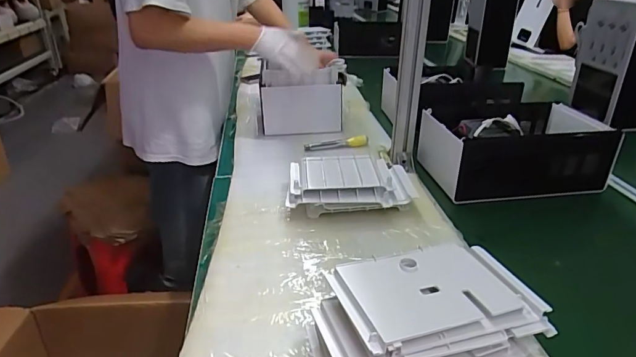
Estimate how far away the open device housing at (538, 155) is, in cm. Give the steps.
Edges: (416, 155), (621, 146)
True size: about 43.7 cm
Size in pixels = sqrt((621 - 416)^2 + (155 - 146)^2) = 205 px
Focal length: about 440 px
Depth = focal length * true size / size in pixels = 440 * 43.7 / 205 = 93.8 cm
